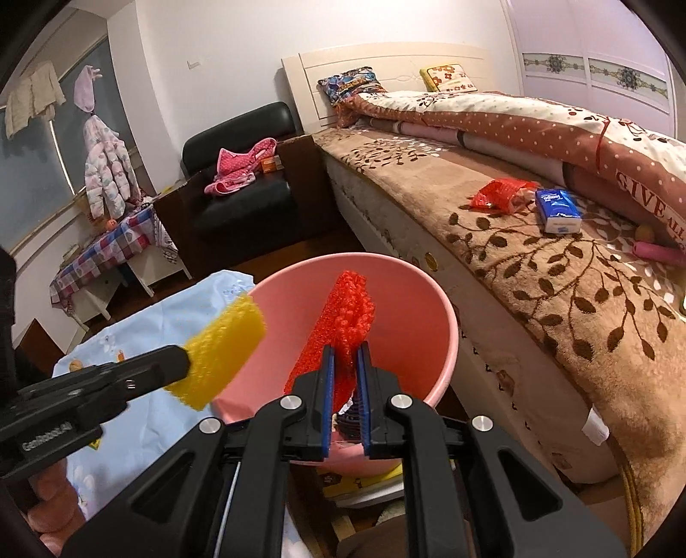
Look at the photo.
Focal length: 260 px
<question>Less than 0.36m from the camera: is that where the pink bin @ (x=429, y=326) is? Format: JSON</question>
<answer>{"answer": true}</answer>
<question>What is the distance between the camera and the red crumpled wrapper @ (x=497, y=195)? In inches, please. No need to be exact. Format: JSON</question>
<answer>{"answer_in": 13}</answer>
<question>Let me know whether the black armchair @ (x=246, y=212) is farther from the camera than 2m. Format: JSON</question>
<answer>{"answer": false}</answer>
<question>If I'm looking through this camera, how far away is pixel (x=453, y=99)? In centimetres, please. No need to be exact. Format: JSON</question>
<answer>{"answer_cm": 56}</answer>
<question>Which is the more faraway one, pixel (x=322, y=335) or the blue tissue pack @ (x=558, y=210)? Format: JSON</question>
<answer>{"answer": "blue tissue pack @ (x=558, y=210)"}</answer>
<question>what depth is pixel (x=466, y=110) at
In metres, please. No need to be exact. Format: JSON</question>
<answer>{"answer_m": 0.49}</answer>
